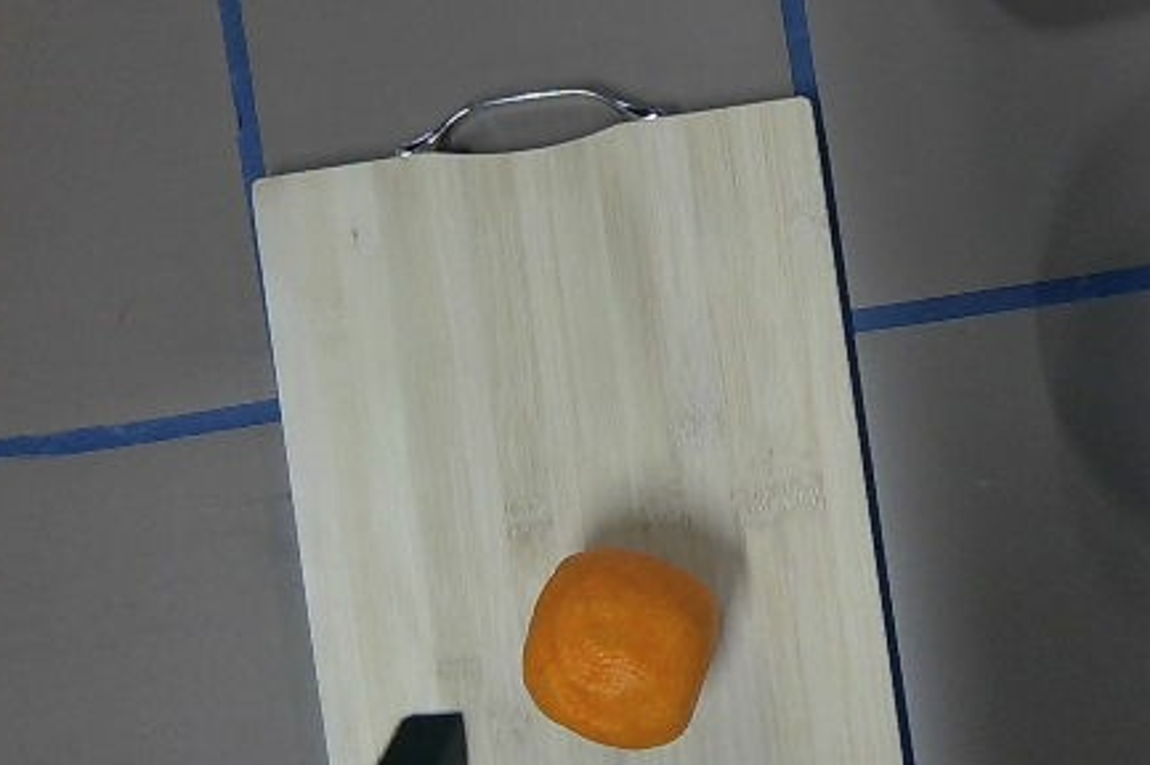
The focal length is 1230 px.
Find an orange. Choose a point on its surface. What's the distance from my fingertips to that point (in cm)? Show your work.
Where the fingertips would meet: at (833, 744), depth ≈ 16.0 cm
Orange: at (620, 652), depth ≈ 44.5 cm
Forward = object depth - fingertip depth = 44.5 - 16.0 = 28.5 cm
Right of the fingertips ≈ -5.5 cm
Down from the fingertips ≈ 6.9 cm
Distance = sqrt(forward^2 + right^2 + down^2) = sqrt(28.5^2 + (-5.5)^2 + 6.9^2) = 29.8 cm
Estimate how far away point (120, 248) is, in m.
0.542
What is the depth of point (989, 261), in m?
0.509
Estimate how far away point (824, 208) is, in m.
0.507
